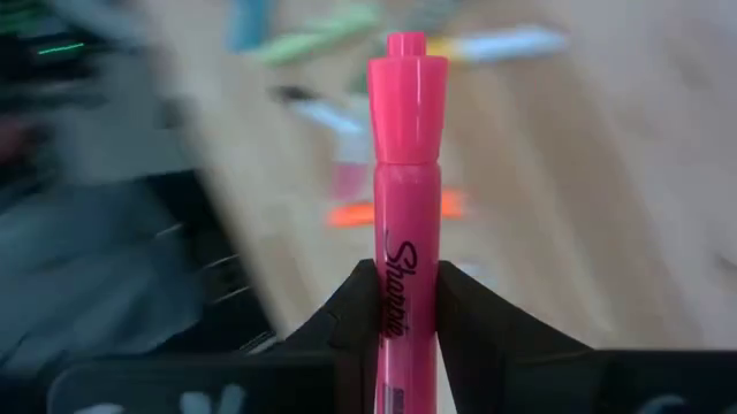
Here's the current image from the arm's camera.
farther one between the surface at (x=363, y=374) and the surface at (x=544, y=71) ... The surface at (x=544, y=71).
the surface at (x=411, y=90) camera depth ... 84 millimetres.
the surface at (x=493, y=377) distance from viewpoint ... 63 millimetres.
